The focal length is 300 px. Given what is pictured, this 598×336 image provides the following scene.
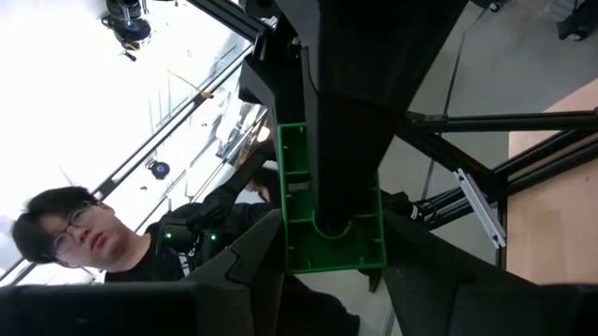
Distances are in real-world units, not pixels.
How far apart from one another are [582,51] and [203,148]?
11.660 feet

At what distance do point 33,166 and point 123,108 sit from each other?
0.89 metres

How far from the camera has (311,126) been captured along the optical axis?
0.283 feet

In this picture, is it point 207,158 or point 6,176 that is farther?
point 207,158

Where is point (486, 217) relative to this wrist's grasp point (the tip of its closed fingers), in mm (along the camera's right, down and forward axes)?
(318, 67, 420)

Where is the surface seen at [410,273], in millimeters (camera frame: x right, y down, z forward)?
(28, 26, 75)

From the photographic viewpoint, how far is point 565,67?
1.99 metres

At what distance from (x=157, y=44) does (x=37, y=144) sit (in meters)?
1.33

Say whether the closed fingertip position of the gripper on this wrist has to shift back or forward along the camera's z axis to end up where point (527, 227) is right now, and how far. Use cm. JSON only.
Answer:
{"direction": "forward", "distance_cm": 37.9}

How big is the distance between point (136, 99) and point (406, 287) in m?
3.40

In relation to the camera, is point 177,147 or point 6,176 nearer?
point 6,176

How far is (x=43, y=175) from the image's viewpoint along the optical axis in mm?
2383

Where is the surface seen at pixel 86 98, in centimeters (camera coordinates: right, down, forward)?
(-176.4, -58.9, 246.0)

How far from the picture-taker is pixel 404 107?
8.0 centimetres

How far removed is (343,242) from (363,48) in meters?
0.06

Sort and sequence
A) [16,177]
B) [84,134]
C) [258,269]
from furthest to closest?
[84,134]
[16,177]
[258,269]

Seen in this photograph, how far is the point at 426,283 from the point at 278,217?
4.6 cm

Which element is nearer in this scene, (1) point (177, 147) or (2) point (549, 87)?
(2) point (549, 87)

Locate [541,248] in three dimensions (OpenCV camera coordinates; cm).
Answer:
(35.8, 11.7, 44.3)

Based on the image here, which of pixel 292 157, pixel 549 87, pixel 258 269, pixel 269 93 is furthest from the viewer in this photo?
pixel 549 87

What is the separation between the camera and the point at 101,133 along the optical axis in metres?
2.75

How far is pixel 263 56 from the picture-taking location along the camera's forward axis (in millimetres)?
144

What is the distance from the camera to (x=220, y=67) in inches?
142.54

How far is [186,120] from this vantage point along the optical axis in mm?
3574

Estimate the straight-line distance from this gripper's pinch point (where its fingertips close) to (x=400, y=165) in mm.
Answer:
3346

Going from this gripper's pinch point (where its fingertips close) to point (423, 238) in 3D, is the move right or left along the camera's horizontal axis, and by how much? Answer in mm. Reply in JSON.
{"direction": "right", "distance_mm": 21}

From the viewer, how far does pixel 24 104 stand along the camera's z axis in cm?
204.5
